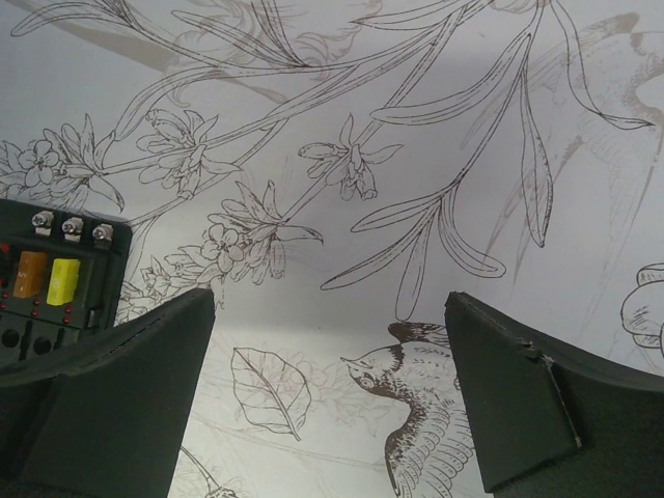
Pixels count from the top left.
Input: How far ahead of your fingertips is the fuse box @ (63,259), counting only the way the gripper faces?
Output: ~2.5 cm
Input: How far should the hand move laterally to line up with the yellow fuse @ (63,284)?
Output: 10.9 cm left
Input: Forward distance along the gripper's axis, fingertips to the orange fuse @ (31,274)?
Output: ~2.0 cm
